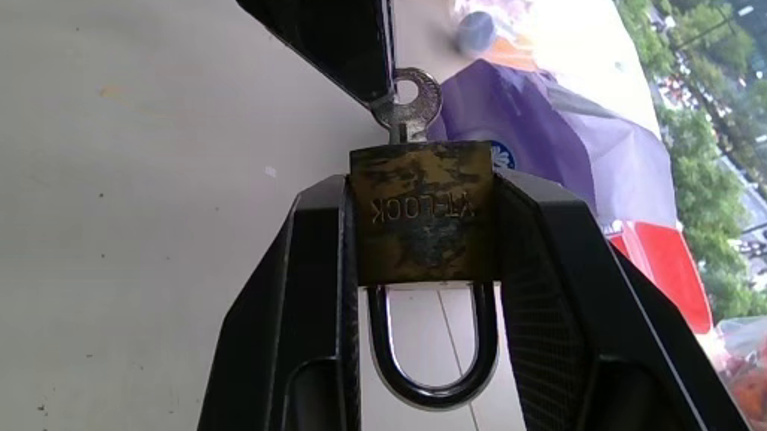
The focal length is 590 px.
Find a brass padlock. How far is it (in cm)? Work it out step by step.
Location: (424, 194)
Edge pixels: (420, 143), (424, 281)
Span in pixels = √((424 − 420)² + (281 − 143)²) = 138 px
Real span ≈ 2.3 cm
Depth = focal length × real span / span in pixels = 590 × 2.3 / 138 = 9.8 cm
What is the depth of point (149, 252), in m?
0.22
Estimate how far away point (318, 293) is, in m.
0.07
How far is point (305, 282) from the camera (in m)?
0.07
